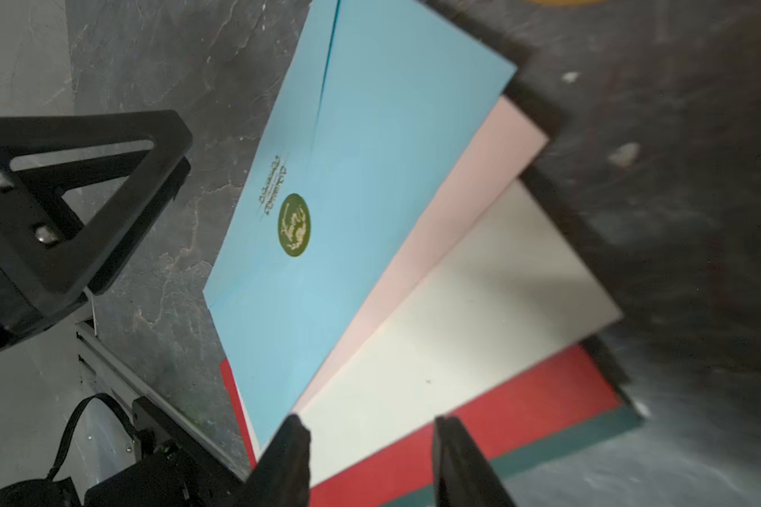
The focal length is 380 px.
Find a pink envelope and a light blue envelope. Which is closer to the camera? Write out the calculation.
Pink envelope: pixel (508, 140), depth ≈ 12.6 cm
Light blue envelope: pixel (394, 86), depth ≈ 15.5 cm
Compare the depths: 12.6 < 15.5
Closer to the camera: pink envelope
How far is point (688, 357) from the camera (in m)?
0.11
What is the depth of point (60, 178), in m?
0.14
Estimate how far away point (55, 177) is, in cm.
13.8
